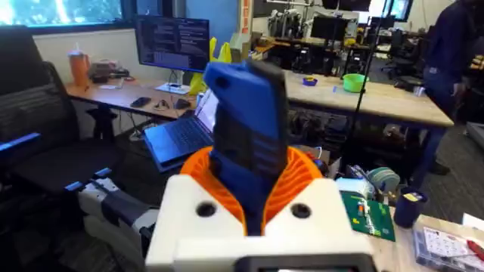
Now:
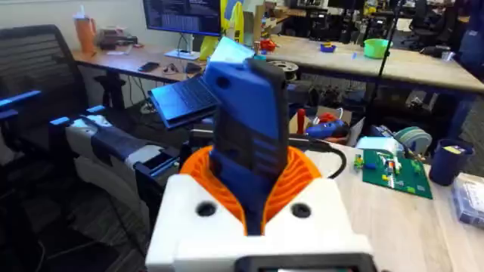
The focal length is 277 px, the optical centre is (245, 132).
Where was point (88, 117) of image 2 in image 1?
[97, 181]
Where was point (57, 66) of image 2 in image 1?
[51, 100]
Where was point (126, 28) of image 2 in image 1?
[118, 61]
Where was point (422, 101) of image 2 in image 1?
[398, 131]
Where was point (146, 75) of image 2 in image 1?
[138, 110]
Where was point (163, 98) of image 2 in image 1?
[156, 140]
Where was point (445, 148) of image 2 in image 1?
[405, 196]
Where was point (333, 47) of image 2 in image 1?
[315, 80]
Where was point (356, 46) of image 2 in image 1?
[336, 79]
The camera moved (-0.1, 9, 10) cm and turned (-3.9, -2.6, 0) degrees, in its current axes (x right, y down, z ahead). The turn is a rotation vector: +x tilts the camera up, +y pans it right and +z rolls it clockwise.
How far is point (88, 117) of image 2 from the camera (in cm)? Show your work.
In image 1: (97, 181)
Lens distortion: small
Without the rotation = (97, 181) rotated by (3.9, 2.6, 0) degrees = (114, 161)
Disparity in y = 161 − 117 = 44 px
Pixels from centre = 161 − 132 = 29 px
Depth = (focal length × move down − pixels from centre × move ahead) ÷ disparity = (277 × 9 − 29 × 10) ÷ 44 = (2493 − 290) ÷ 44 = 2203 ÷ 44 = 50.1 cm
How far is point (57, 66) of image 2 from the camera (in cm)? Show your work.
In image 1: (51, 100)
Lens distortion: small
Without the rotation = (51, 100) rotated by (3.9, 2.6, 0) degrees = (67, 82)
Disparity in y = 82 − 66 = 16 px
Pixels from centre = 82 − 132 = -50 px
Depth = (focal length × move down − pixels from centre × move ahead) ÷ disparity = (277 × 9 − (-50) × 10) ÷ 16 = (2493 − (-500)) ÷ 16 = 2993 ÷ 16 = 187.1 cm
